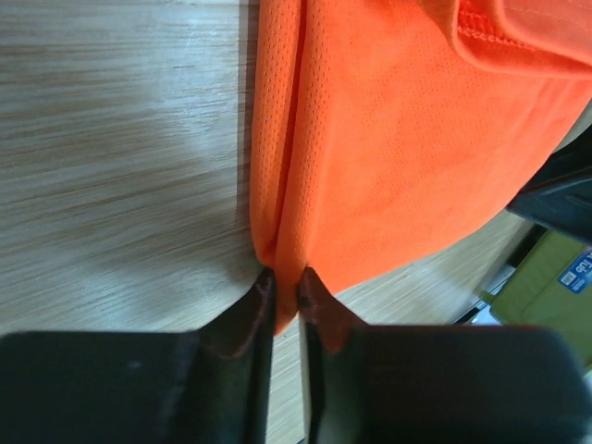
Give me the depth of point (240,128).
about 10.0 cm

the camera and point (540,17) less than 8.4 cm apart? (yes/no)
no

What is the depth value of point (486,253)?
about 42.5 cm

How far from the camera would you say point (161,184) is?
about 9.6 cm

is the camera less than 6 cm away from point (41,185)
(yes/no)
no

At what distance from the camera does point (332,310) appear?
about 9.4 cm

How far into the scene is point (189,103), counting from the camera?
about 8.7 cm

